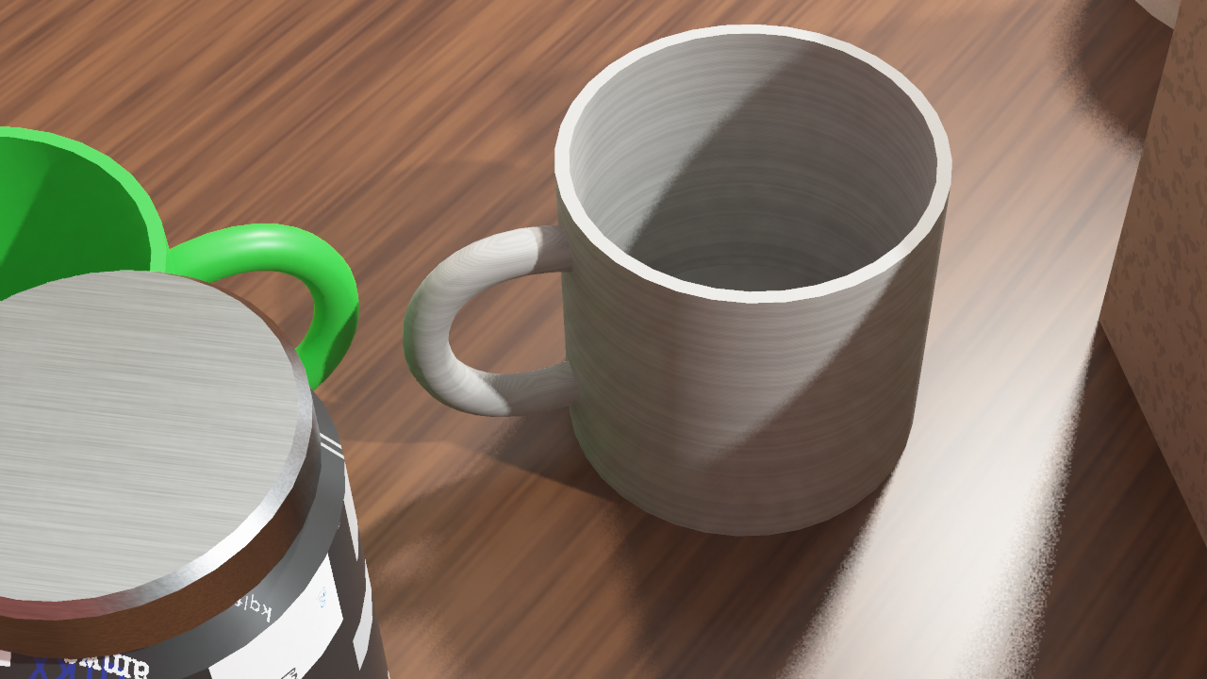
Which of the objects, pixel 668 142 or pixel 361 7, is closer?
pixel 668 142

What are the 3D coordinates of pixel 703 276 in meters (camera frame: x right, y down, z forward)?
(0.025, -0.016, 0.483)

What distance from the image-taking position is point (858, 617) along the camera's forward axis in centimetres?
42.3

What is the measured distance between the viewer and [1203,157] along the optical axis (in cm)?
40.2

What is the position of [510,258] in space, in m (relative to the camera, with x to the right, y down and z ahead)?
(-0.019, -0.017, 0.400)

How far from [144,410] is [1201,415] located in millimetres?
233

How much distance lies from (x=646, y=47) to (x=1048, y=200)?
134 mm

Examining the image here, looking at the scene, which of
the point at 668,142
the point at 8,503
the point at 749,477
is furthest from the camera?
the point at 668,142

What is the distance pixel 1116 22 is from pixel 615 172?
0.184m

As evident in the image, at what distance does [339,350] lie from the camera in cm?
43.3

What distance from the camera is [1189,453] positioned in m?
0.434

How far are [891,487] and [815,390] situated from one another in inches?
2.17

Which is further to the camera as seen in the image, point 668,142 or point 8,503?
point 668,142

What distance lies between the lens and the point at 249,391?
1.026 ft

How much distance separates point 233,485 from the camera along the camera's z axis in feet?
0.987

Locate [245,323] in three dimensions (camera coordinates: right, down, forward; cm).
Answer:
(-5.9, -0.3, 32.2)

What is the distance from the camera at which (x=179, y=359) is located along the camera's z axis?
317mm

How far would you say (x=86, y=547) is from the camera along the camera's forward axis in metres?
0.294

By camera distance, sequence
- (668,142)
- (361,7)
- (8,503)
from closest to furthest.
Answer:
(8,503) → (668,142) → (361,7)

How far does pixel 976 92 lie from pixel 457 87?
0.465 feet

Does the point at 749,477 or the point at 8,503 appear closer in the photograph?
the point at 8,503

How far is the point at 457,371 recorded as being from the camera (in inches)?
16.70

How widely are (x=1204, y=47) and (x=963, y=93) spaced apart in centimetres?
13.9
